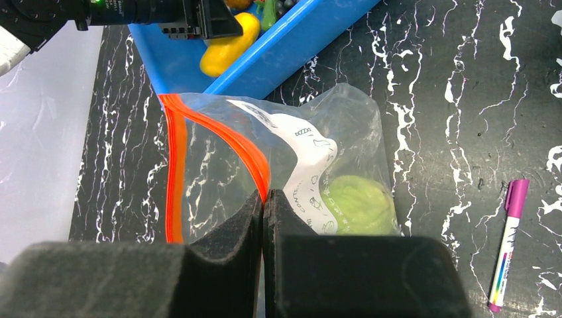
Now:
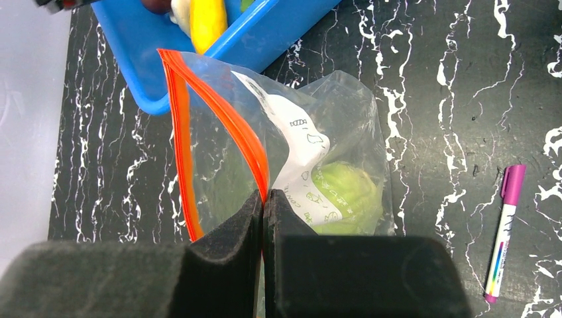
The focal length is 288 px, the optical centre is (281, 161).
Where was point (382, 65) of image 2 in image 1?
[393, 82]
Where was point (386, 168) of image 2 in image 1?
[395, 179]
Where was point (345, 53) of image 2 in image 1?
[358, 70]
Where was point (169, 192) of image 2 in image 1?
[187, 196]
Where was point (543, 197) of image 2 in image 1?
[546, 211]
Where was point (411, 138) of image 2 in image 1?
[419, 151]
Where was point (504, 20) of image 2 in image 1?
[509, 43]
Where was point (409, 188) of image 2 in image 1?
[417, 198]
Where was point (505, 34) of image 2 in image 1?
[510, 57]
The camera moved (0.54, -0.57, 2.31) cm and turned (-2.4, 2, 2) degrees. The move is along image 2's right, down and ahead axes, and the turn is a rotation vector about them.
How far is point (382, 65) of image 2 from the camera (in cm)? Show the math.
In image 1: (393, 82)
Lens distortion: small
With the camera's turn undone = (393, 82) rotated by (2.4, -2, -2) degrees = (380, 66)
Parallax in x = 380 − 382 = -2 px, too small to triangulate
Depth by eye ≈ 35.6 cm
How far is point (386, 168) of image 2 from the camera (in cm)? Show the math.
In image 1: (395, 179)
Lens distortion: small
With the camera's turn undone = (395, 179) rotated by (2.4, -2, -2) degrees = (384, 163)
Parallax in y = 163 − 168 = -5 px, too small to triangulate
Depth by eye ≈ 34.3 cm
